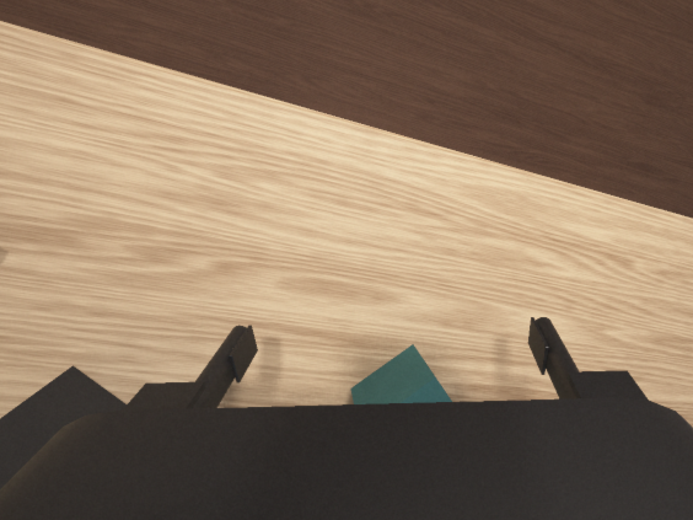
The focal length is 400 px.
1. What's the camera's distance to the spot at pixel (280, 451)? I need it in centimeters. No need to be exact.
6 cm
2. Determine the distance from the spot at pixel (280, 451) to the spot at pixel (248, 129). I need it in centimeters. No need to be exact.
14 cm
3. Check: the spot at pixel (395, 401) nearer than 11 cm to camera? (Y/N)
N
4. Depth order question: does the spot at pixel (639, 80) come after the spot at pixel (248, 129) going away from the camera? (Y/N)
Y
